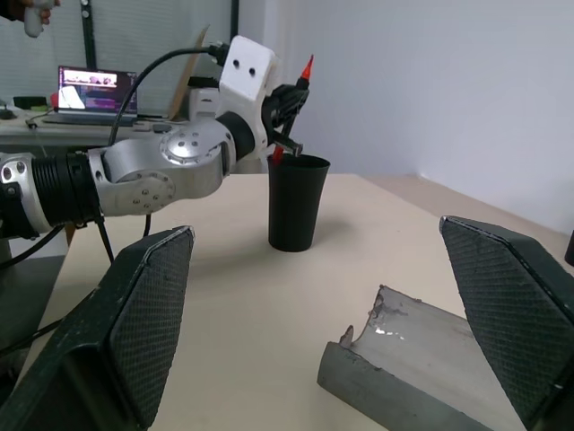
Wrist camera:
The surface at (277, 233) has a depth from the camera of 451 mm.
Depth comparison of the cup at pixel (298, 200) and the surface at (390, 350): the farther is the cup at pixel (298, 200).
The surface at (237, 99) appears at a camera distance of 334 mm.
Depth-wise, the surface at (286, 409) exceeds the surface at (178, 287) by 153 mm.
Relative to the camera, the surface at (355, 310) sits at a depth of 354 mm.
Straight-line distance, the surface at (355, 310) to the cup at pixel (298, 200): 142 mm.
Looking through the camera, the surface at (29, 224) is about 266 mm away.
